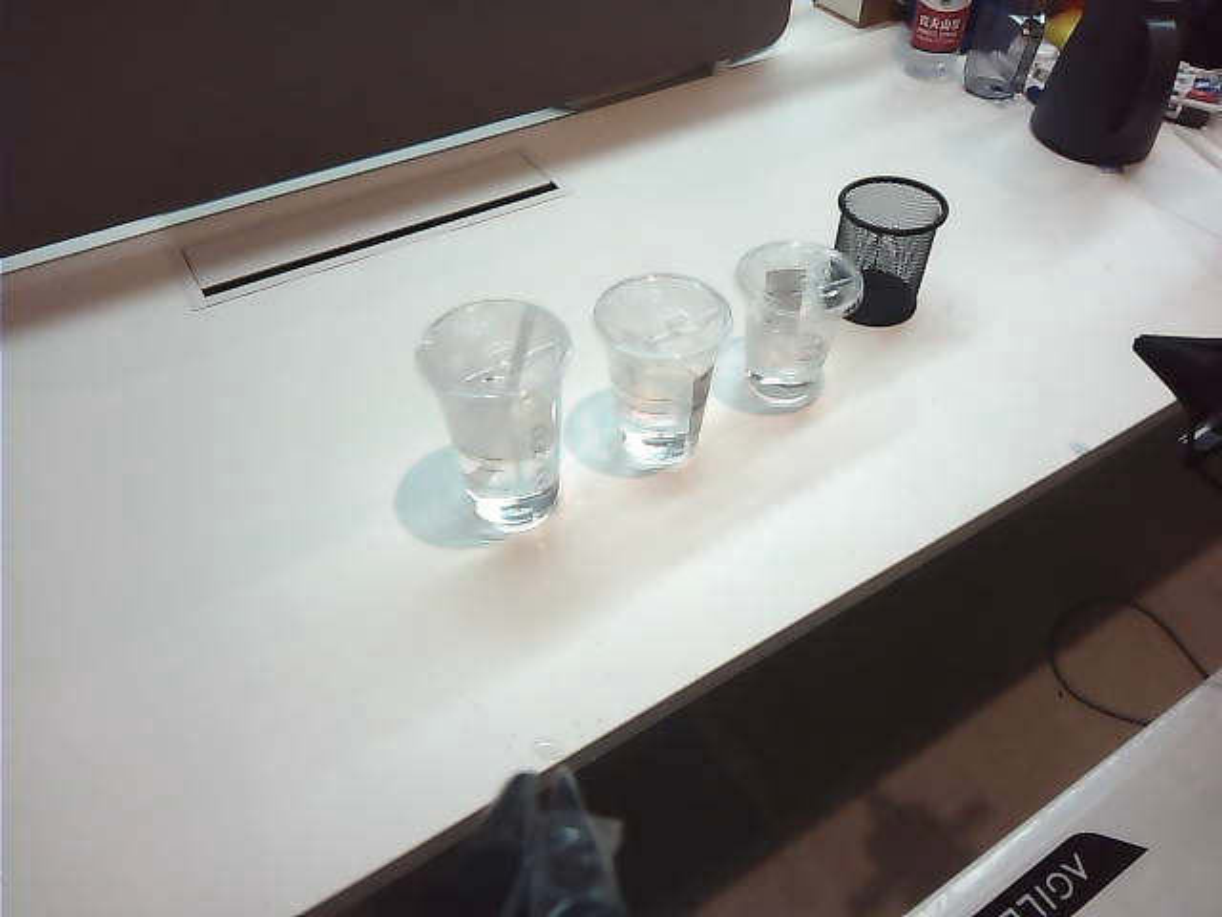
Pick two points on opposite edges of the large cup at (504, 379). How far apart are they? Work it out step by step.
Actual size ≈ 15.9 cm
Endpoints: (475, 302), (553, 507)
Size in pixels = √((553 - 475)² + (507 - 302)²) = 219 px
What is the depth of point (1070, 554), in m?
1.715
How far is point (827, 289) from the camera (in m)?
0.647
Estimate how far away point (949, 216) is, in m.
0.908
